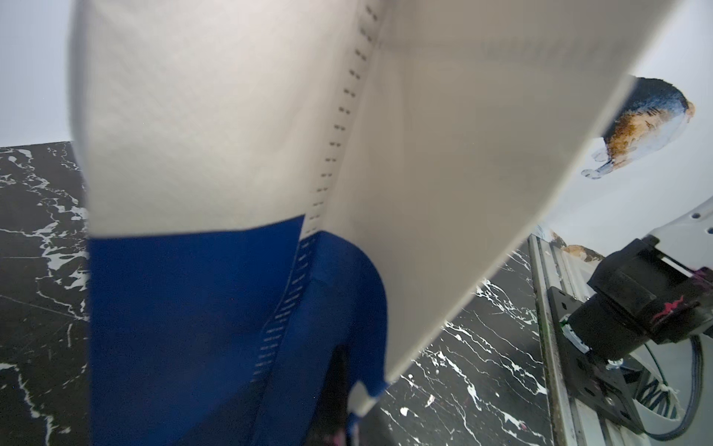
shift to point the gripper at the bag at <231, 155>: left 0.02 m, then up 0.08 m
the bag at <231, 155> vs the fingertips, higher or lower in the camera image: higher
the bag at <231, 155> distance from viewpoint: 0.05 m
